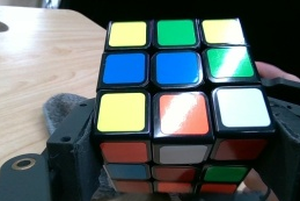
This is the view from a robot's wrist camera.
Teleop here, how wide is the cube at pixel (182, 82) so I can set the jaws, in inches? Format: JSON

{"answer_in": 2.2}

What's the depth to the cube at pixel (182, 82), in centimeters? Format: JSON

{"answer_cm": 8.8}

